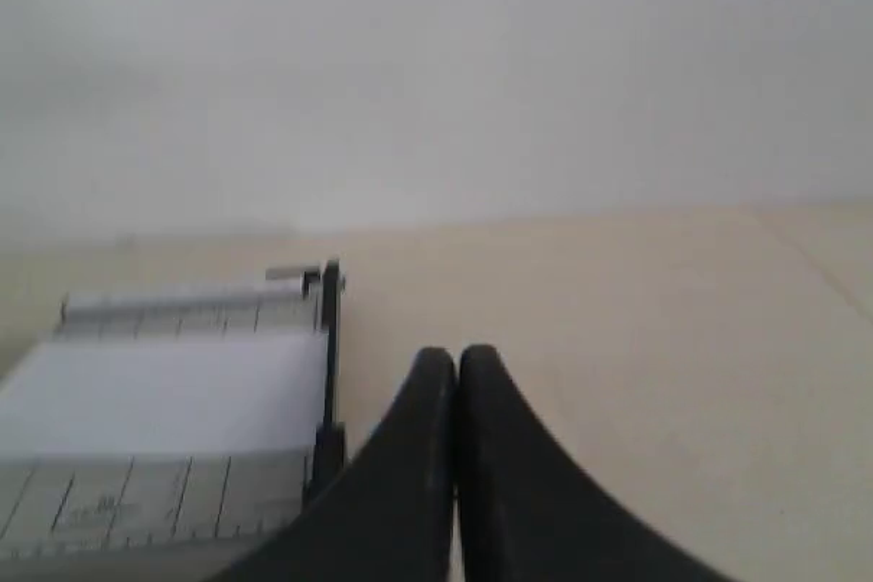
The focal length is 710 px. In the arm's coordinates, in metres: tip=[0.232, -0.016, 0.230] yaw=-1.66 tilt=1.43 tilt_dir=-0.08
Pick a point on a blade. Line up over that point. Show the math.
Blade: at (329, 353)
Spot straight below the gripper: below the picture
Gap right in the picture ~ -0.085 m
Gap up in the picture ~ 0.262 m
Picture right, in the arm's axes = (cos(yaw), sin(yaw)) = (cos(-1.66), sin(-1.66)) = (-0.089, -0.996)
Picture up, in the arm's axes = (-sin(yaw), cos(yaw)) = (0.996, -0.089)
Move = gap right * picture right + gap up * picture up = -0.085 * (-0.089, -0.996) + 0.262 * (0.996, -0.089) = (0.269, 0.061) m
New position = tip + move = (0.232, -0.016) + (0.269, 0.061) = (0.501, 0.045) m
Distance to move = sqrt(0.269**2 + 0.061**2) = 0.276 m
Lined up before the move (within 0.02 m)? 0.276 >= 0.02, so no
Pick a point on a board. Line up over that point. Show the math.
Board: at (146, 498)
Spot straight below the gripper: below the picture
Gap right in the picture ~ -0.158 m
Gap up in the picture ~ 0.155 m
Picture right, in the arm's axes = (cos(yaw), sin(yaw)) = (cos(-1.66), sin(-1.66)) = (-0.089, -0.996)
Picture up, in the arm's axes = (-sin(yaw), cos(yaw)) = (0.996, -0.089)
Move = gap right * picture right + gap up * picture up = -0.158 * (-0.089, -0.996) + 0.155 * (0.996, -0.089) = (0.168, 0.144) m
New position = tip + move = (0.232, -0.016) + (0.168, 0.144) = (0.400, 0.128) m
Distance to move = sqrt(0.168**2 + 0.144**2) = 0.221 m
Lined up before the move (within 0.02 m)? 0.221 >= 0.02, so no
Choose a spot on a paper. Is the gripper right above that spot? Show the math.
Paper: at (166, 396)
Spot straight below the gripper: below the picture
Gap right in the picture ~ -0.176 m
Gap up in the picture ~ 0.230 m
Picture right, in the arm's axes = (cos(yaw), sin(yaw)) = (cos(-1.66), sin(-1.66)) = (-0.089, -0.996)
Picture up, in the arm's axes = (-sin(yaw), cos(yaw)) = (0.996, -0.089)
Move = gap right * picture right + gap up * picture up = -0.176 * (-0.089, -0.996) + 0.230 * (0.996, -0.089) = (0.245, 0.155) m
New position = tip + move = (0.232, -0.016) + (0.245, 0.155) = (0.477, 0.139) m
Distance to move = sqrt(0.245**2 + 0.155**2) = 0.290 m
Lined up (within 0.02 m)? 0.290 >= 0.02, so no
